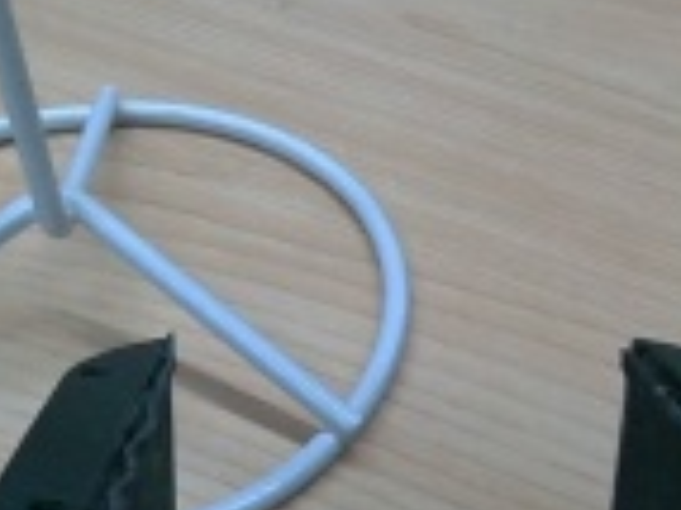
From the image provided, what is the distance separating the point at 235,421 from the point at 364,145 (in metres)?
0.09

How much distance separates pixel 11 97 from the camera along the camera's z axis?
6.86 inches

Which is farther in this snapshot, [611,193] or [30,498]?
[611,193]

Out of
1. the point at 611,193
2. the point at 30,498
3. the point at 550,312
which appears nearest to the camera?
the point at 30,498

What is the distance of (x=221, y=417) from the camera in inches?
7.76

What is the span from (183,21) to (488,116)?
0.10 meters

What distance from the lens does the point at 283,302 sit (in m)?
0.22

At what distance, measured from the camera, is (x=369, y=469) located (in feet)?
0.62

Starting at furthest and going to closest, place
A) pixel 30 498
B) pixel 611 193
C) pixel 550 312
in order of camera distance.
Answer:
pixel 611 193 → pixel 550 312 → pixel 30 498

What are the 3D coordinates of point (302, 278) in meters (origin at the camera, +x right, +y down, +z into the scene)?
(-0.008, 0.006, 0.226)

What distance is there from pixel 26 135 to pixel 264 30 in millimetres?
134

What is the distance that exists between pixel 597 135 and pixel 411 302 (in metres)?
0.08

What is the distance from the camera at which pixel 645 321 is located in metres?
0.22

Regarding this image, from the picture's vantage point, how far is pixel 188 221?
239 mm

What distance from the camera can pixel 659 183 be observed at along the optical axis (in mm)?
252

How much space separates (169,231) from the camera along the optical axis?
9.34 inches

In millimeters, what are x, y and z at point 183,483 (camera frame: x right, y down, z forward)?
(-29, 42, 185)

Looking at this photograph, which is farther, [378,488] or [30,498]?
[378,488]

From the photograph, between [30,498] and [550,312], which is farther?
[550,312]

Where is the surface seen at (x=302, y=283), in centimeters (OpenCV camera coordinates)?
(-0.8, 0.7, 22.4)

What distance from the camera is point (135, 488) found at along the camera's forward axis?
0.08 meters

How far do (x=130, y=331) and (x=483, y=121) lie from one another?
0.359ft

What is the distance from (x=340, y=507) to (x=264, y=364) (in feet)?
0.10
